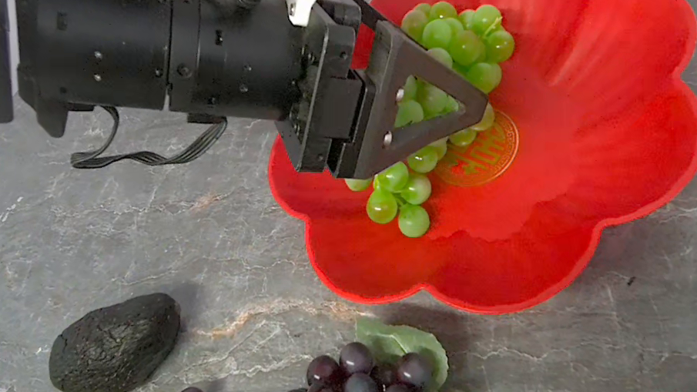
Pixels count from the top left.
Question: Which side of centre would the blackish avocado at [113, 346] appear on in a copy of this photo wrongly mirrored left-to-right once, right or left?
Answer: Right

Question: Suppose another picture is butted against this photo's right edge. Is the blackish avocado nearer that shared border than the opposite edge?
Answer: No

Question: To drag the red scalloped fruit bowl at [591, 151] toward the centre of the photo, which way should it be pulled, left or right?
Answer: Left

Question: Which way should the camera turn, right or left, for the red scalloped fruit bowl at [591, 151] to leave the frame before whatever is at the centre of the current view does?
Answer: Left

